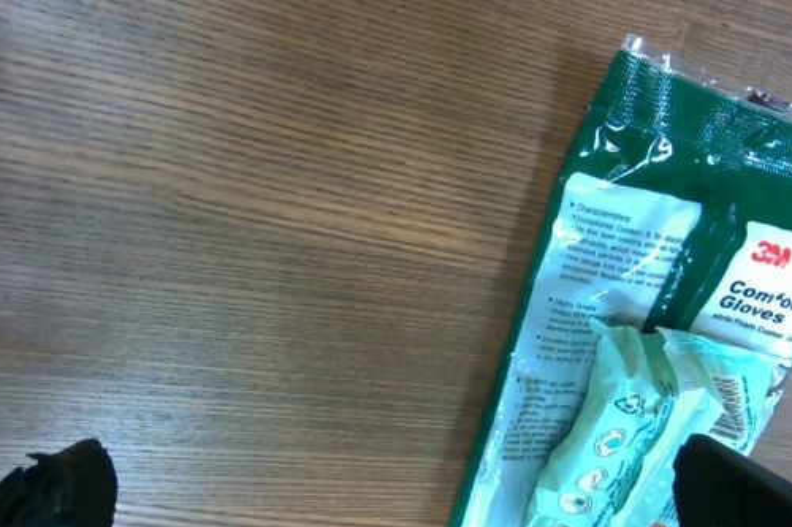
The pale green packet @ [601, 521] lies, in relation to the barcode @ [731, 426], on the left side of it in the image.
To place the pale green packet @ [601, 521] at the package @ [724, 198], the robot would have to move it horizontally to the right in the image.
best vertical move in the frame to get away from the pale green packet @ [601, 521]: up
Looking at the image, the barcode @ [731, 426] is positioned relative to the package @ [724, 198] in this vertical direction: down.
